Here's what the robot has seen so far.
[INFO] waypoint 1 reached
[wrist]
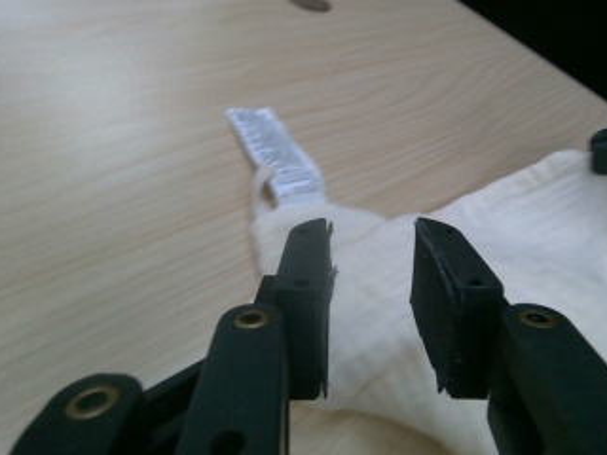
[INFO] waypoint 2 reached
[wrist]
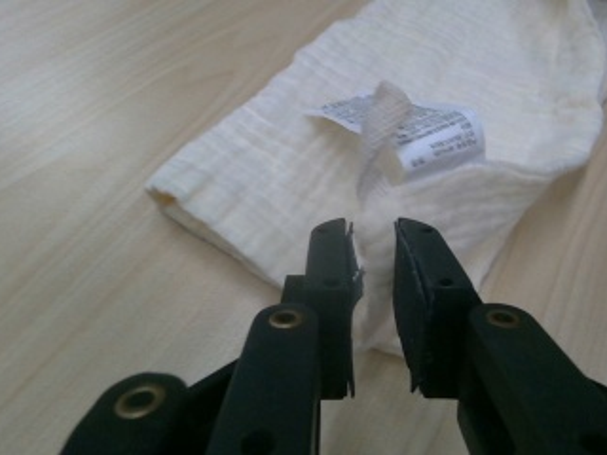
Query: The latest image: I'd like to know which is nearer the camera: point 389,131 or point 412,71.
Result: Point 389,131.
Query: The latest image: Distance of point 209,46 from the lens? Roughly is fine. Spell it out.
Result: Twenty-three centimetres.
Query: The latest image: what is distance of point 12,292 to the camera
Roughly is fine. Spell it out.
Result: Fifteen centimetres.
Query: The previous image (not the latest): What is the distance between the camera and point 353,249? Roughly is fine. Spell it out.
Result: Twenty centimetres.
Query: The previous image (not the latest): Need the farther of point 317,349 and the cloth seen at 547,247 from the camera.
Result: The cloth seen at 547,247.
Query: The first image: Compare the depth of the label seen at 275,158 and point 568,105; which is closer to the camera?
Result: The label seen at 275,158.
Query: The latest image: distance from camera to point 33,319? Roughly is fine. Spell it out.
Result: Fourteen centimetres.
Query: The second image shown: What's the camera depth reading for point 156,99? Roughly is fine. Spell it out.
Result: Twenty centimetres.
